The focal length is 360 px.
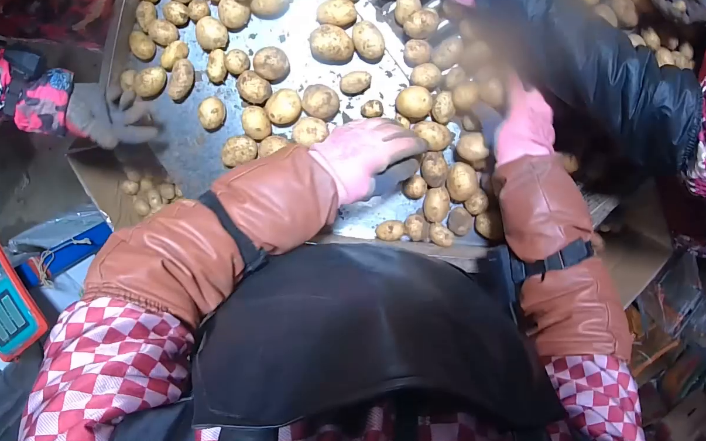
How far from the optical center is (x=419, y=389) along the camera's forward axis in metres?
0.179

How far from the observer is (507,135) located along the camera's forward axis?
1.323ft

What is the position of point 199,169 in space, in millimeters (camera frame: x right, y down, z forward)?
(-257, -82, 562)

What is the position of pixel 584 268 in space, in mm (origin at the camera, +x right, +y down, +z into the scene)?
(253, 61, 332)

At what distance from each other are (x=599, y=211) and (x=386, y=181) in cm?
39.1

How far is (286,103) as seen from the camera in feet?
1.608

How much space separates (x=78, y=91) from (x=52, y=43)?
0.480ft

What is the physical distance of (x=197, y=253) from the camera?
30.5 centimetres

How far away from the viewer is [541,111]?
1.322 ft

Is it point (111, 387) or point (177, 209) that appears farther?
point (177, 209)

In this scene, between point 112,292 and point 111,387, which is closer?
point 111,387

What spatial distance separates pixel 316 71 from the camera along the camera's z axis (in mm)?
508

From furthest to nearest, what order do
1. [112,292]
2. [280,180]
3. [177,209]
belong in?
[280,180], [177,209], [112,292]

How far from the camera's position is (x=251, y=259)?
370mm

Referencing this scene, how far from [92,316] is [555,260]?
44.4 centimetres

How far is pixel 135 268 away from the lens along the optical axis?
25.3 cm

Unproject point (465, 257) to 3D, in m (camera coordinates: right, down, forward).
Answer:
(0.174, 0.059, 0.539)

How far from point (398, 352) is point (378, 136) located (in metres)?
0.255

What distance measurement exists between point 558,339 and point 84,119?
638 millimetres

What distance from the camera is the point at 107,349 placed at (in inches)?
7.20

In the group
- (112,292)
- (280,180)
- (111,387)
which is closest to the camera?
(111,387)

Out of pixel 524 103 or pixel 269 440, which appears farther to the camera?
pixel 524 103

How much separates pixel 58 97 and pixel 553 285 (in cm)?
66.2
